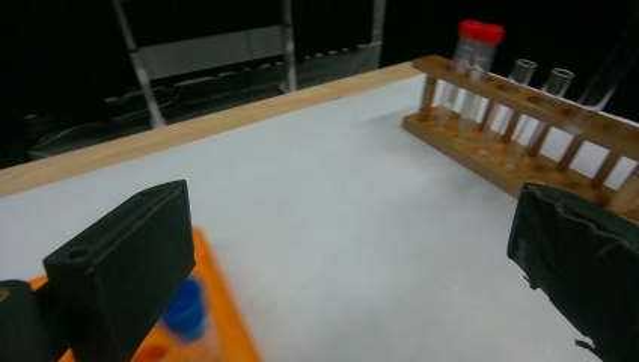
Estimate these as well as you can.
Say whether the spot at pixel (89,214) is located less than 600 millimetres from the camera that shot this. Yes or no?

yes

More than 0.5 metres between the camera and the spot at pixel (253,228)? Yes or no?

no

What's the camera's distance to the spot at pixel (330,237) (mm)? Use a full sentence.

The spot at pixel (330,237) lies at roughly 272 millimetres from the camera.

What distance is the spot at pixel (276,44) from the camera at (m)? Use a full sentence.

Measured from the camera, the spot at pixel (276,44) is 1.771 metres away.

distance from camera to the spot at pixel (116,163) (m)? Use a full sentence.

Looking through the camera, the spot at pixel (116,163) is about 0.355 metres away.

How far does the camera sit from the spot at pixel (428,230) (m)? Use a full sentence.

The spot at pixel (428,230) is at a depth of 0.277 metres.

